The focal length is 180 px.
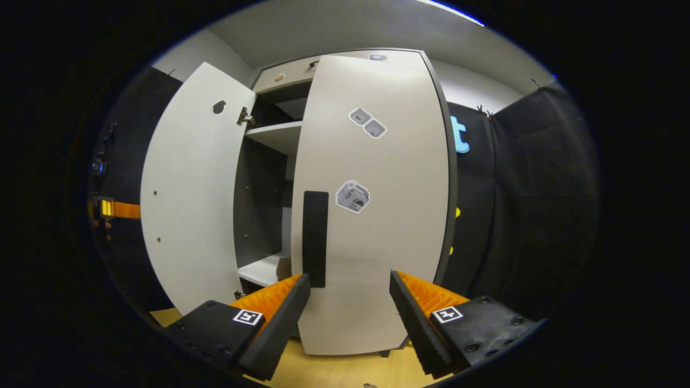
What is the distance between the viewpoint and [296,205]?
0.288 metres

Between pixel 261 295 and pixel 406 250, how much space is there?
244mm

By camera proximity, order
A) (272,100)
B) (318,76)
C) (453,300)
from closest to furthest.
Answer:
(453,300)
(318,76)
(272,100)

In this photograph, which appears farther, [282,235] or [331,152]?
[282,235]

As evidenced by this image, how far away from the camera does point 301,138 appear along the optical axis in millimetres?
295

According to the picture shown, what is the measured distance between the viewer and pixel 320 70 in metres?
0.310

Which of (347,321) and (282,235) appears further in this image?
(282,235)

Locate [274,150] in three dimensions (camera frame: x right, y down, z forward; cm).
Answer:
(-26.3, -19.7, 56.1)

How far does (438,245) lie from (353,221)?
162 mm

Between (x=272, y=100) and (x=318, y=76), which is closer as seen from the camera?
(x=318, y=76)

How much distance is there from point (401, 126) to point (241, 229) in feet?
1.630

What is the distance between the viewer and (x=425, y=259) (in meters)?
0.268

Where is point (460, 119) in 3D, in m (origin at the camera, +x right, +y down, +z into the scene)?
(0.735, -0.579, 0.810)

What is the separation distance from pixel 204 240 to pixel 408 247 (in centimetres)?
43.0

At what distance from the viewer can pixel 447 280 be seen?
787 millimetres

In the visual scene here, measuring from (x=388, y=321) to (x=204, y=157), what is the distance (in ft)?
1.888

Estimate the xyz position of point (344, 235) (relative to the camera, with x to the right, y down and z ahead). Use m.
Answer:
(-0.004, 0.071, 0.282)

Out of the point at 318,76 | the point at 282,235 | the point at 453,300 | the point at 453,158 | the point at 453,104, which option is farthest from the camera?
the point at 453,104

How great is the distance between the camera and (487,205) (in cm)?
76.4

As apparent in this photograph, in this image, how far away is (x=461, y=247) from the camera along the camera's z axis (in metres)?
0.787

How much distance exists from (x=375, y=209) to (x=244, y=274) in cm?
40.7

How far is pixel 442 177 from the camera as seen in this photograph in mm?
268

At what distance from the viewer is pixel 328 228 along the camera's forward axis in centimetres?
28.4
